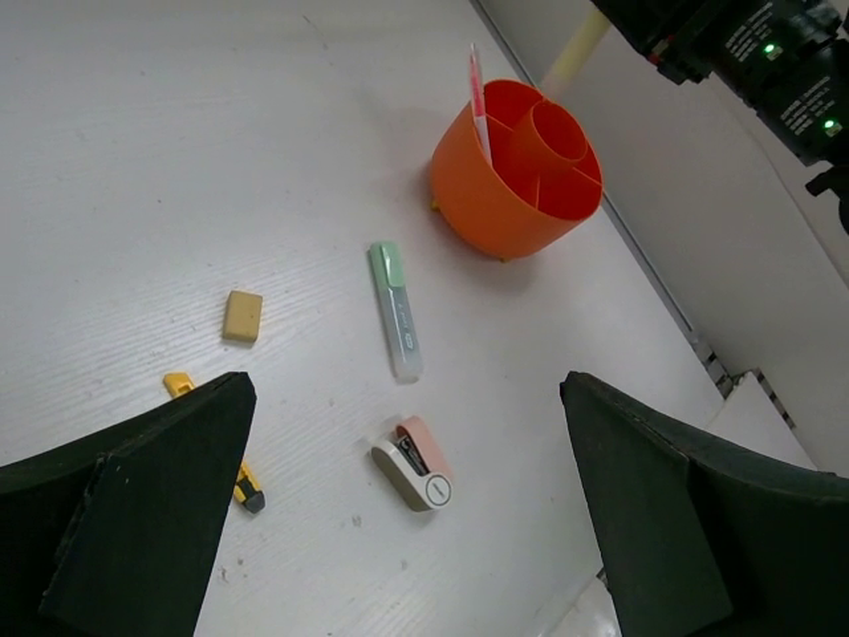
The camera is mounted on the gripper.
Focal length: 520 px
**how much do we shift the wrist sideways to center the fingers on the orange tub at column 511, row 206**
right: 7.5 cm

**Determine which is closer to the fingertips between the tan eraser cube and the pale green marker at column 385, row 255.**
the tan eraser cube

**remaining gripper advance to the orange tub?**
26.1 cm

